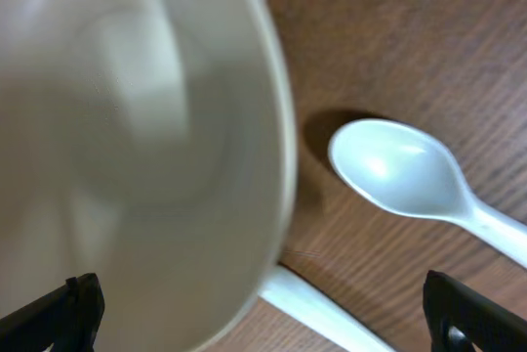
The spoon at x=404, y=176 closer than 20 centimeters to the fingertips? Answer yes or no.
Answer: yes
